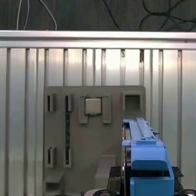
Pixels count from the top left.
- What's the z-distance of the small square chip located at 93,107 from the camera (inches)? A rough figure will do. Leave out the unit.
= 19
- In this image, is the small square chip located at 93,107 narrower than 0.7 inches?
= no
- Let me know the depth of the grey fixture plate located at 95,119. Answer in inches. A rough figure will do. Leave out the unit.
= 20
